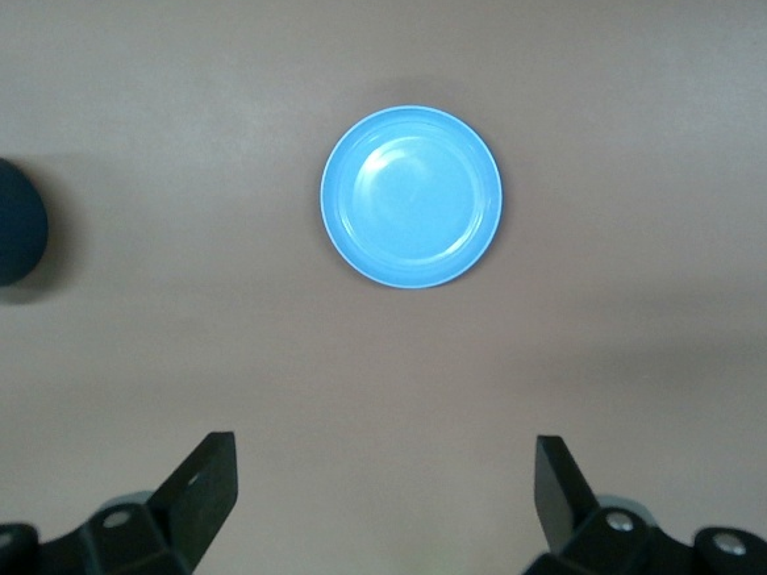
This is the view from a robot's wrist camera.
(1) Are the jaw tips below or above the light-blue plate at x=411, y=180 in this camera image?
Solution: below
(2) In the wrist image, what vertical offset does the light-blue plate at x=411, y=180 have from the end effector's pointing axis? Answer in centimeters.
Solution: 10.1 up
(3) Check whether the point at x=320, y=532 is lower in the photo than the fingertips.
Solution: yes
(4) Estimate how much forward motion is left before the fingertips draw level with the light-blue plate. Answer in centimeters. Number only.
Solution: 41.5
